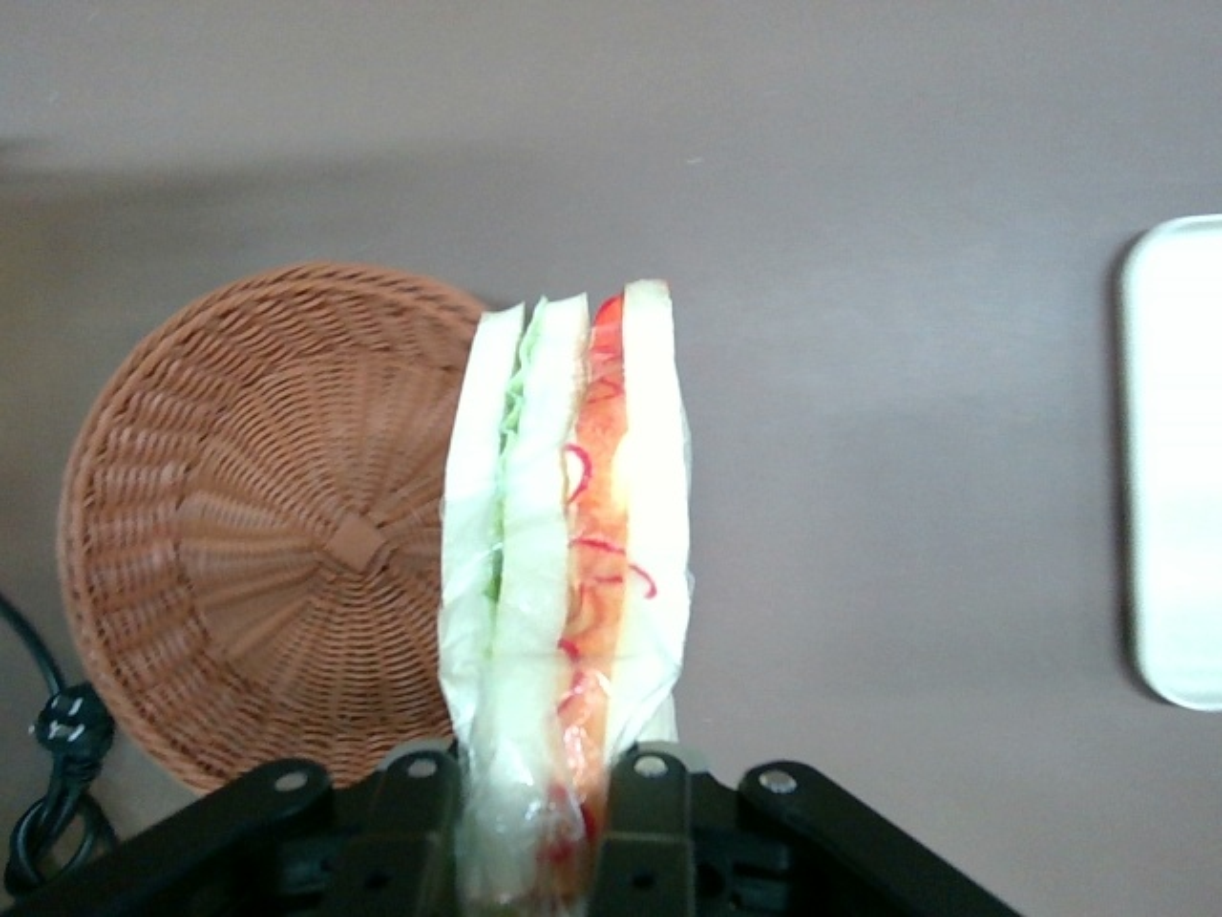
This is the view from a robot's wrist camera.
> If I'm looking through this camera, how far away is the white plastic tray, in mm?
398
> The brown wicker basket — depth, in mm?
419
